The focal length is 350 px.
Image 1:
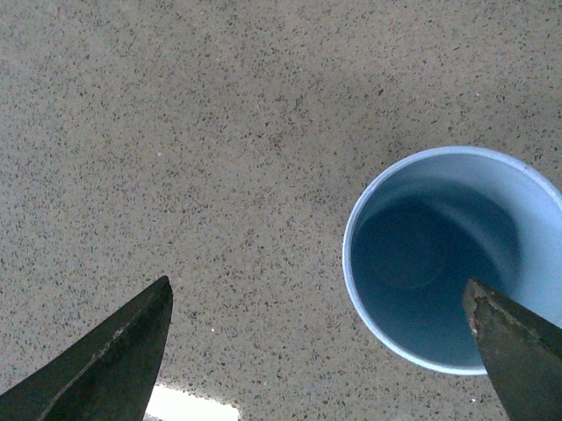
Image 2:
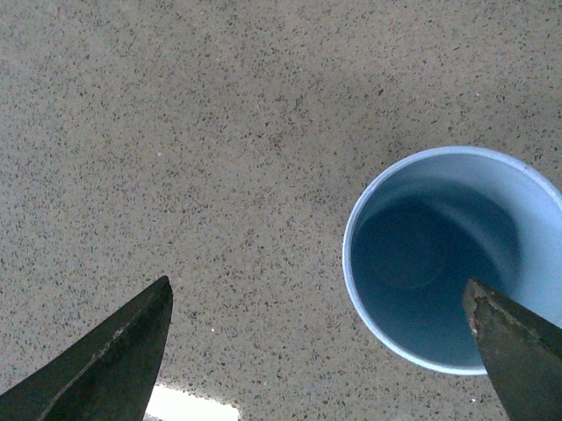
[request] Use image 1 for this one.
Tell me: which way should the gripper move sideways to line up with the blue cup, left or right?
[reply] right
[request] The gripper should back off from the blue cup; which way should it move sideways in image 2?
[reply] left
